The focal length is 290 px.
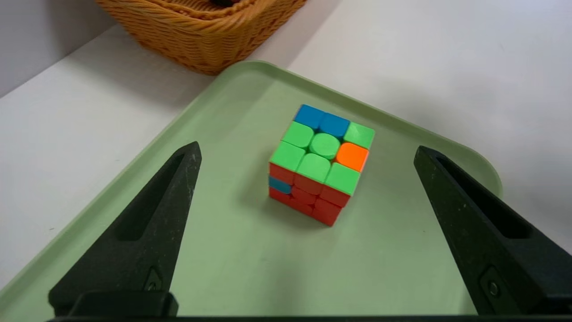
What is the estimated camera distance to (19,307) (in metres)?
0.181

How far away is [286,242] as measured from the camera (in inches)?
8.32

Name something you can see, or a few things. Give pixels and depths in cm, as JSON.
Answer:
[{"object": "puzzle cube", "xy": [322, 163], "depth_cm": 18.1}]

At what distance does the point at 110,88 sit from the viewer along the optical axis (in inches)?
11.40

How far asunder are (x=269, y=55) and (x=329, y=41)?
0.250 feet

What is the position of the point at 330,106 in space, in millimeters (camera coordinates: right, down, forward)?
(44, -55, 283)

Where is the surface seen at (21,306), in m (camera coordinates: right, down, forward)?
(-0.168, 0.091, 0.182)

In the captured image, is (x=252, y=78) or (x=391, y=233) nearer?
(x=391, y=233)

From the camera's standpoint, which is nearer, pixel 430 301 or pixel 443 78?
pixel 430 301

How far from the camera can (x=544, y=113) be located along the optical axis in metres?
0.292

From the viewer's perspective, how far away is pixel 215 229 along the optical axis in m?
0.214

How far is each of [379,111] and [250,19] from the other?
0.138m

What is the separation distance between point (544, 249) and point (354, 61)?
288 millimetres

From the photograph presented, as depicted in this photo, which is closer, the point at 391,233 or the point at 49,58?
the point at 391,233

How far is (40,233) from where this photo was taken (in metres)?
0.209

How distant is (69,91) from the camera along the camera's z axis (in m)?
0.285

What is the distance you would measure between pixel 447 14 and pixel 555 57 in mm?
135

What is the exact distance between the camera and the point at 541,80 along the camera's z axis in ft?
1.045
